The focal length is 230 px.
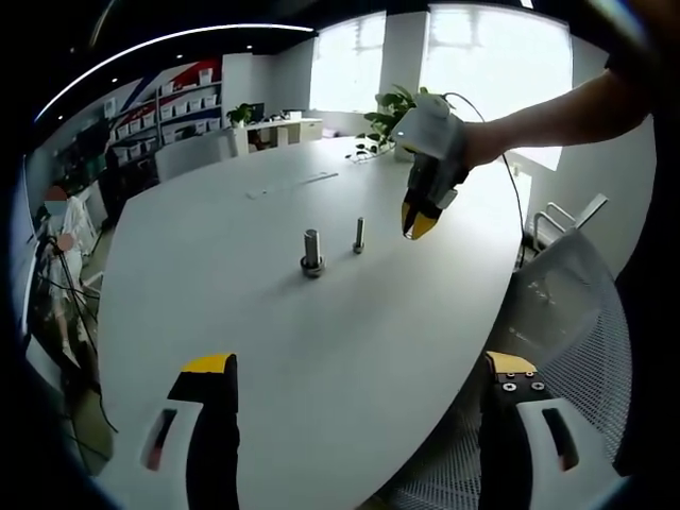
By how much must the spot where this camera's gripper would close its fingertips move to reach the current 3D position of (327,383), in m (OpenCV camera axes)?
(-0.027, 0.064, 0.085)

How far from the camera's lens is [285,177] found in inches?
26.01

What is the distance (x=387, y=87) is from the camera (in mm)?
2479

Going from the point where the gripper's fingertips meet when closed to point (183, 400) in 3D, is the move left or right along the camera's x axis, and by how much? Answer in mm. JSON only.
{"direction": "left", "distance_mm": 70}

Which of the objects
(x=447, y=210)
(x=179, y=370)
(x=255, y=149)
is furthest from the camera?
(x=255, y=149)

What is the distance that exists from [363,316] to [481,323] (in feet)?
0.542

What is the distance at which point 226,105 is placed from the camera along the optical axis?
328.6cm

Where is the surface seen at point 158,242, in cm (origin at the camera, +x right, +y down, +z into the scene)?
(-42.9, -4.0, 36.3)

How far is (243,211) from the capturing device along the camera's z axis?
0.472 meters

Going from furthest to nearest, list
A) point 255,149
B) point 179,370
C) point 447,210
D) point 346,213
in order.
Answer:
point 255,149 > point 447,210 > point 346,213 > point 179,370

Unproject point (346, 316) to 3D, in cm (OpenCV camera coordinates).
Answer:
(-0.6, 6.8, 26.9)

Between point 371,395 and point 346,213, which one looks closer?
point 371,395

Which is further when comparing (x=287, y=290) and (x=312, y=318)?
(x=287, y=290)

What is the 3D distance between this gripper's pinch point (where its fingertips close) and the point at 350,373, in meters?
0.112

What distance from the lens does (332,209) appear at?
1.613ft

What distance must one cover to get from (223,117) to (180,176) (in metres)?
4.092

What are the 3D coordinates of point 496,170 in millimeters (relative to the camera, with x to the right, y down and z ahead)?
(955, -594, 1176)

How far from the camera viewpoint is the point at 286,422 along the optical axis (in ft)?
0.536

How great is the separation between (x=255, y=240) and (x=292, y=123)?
10.825 ft

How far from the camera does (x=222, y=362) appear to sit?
87mm

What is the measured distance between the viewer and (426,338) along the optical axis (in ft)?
0.812

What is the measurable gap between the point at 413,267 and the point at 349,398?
0.227 meters

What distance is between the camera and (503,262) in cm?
37.8

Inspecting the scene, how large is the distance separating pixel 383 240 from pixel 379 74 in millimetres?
3367

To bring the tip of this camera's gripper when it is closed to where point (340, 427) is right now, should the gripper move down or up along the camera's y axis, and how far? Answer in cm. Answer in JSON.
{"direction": "down", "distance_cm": 9.4}

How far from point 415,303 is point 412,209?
0.449 ft
